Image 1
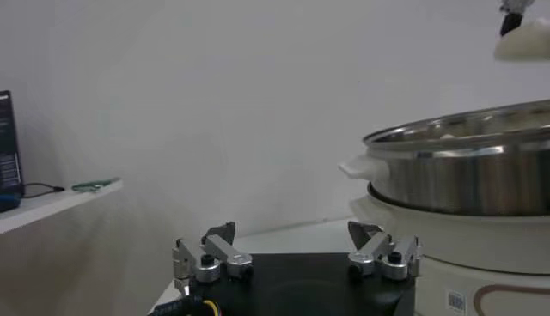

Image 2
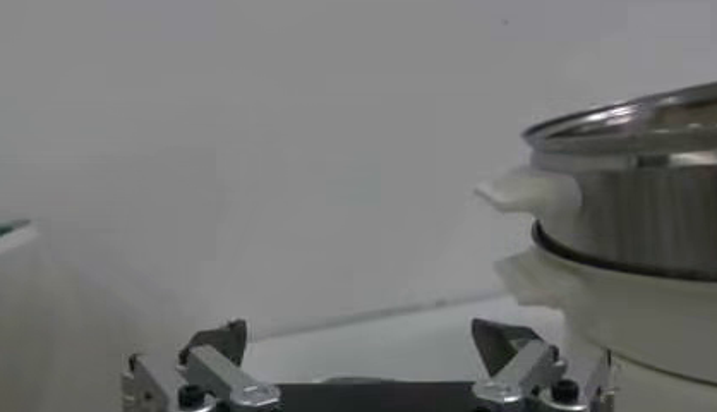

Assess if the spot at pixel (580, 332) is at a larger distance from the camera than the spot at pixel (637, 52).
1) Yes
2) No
2)
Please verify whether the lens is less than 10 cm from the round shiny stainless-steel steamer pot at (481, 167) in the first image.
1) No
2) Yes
1)
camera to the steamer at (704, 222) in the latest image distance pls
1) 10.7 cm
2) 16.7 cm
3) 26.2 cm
3)
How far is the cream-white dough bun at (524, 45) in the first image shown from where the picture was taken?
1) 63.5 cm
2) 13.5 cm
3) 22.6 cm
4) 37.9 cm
4)
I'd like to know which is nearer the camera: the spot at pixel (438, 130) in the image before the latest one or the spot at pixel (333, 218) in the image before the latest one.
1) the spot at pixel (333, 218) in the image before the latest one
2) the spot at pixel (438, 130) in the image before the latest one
2)
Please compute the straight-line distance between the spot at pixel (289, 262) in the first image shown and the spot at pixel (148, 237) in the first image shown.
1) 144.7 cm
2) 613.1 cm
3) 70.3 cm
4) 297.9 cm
3)
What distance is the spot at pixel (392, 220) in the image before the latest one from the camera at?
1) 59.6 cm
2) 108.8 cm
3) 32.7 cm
3)
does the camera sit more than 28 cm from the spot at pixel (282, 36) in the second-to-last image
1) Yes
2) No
1)
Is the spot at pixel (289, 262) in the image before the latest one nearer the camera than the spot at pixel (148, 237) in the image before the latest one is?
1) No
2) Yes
2)
